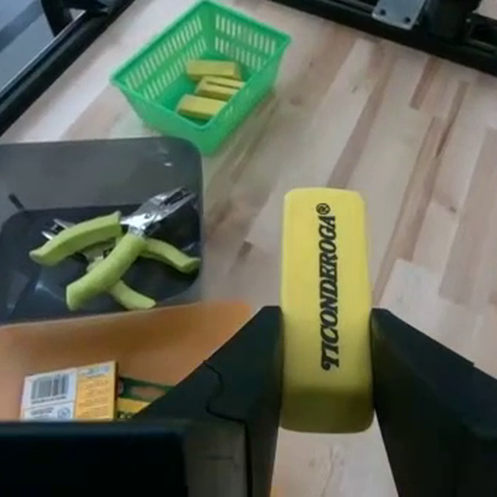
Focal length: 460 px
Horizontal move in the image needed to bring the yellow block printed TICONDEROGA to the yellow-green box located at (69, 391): left.
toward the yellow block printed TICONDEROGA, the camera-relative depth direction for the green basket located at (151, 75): closer
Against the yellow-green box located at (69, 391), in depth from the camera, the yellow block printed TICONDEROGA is closer.
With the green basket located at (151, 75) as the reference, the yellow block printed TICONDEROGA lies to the right in the picture.
